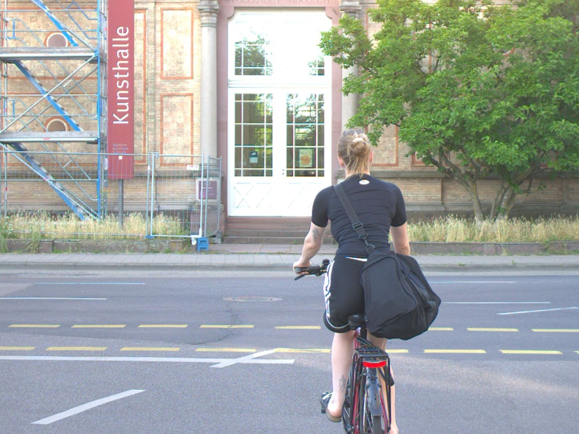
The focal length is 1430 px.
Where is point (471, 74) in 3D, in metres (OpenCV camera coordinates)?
(4.10, -3.19, 31.98)

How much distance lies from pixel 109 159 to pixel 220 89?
337 cm

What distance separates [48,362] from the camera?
12453 millimetres

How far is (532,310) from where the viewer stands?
17.7 meters

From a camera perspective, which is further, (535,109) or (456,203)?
(456,203)

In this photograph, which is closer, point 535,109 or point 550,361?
point 550,361

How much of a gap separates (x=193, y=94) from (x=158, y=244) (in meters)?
5.71

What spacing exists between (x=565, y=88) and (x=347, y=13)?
19.1 ft

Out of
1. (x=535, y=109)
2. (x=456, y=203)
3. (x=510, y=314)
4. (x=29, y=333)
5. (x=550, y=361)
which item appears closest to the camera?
(x=550, y=361)

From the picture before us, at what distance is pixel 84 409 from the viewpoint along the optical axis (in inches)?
392

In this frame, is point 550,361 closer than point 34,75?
Yes

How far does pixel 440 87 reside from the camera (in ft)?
102

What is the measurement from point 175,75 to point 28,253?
23.3ft

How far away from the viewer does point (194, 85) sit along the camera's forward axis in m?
36.1

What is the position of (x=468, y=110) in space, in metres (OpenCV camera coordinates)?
(3.85, -2.28, 30.65)

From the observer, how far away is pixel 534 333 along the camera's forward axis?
49.4 feet

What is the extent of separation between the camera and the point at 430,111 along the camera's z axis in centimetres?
3301

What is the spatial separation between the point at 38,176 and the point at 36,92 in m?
2.09

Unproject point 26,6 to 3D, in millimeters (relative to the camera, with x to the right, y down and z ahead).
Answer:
(-6658, -5295, 36108)

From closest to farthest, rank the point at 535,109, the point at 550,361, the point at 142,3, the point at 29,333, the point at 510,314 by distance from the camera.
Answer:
the point at 550,361 < the point at 29,333 < the point at 510,314 < the point at 535,109 < the point at 142,3

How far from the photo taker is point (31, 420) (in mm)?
9525

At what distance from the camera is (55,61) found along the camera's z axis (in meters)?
36.1

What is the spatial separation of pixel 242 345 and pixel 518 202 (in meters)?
20.0
